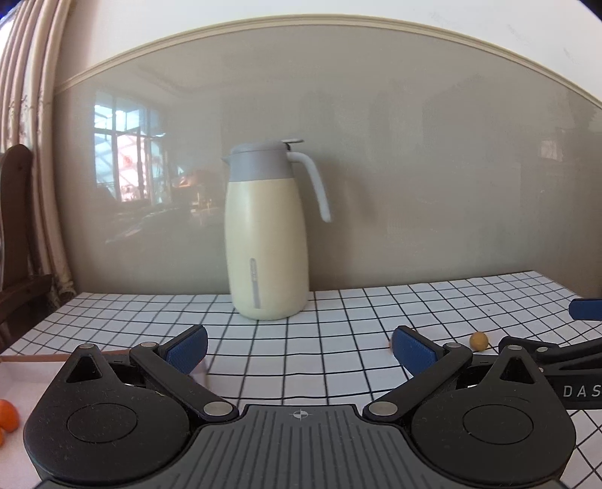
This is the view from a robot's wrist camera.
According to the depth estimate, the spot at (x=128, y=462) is 3.7 cm from the camera.
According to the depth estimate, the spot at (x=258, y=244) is 39.9 cm from the camera.
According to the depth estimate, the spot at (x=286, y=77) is 45.5 cm from the camera.
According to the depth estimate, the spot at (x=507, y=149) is 48.1 cm from the camera.
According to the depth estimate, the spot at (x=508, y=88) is 43.7 cm from the camera.
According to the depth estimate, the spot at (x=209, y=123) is 48.0 cm from the camera.
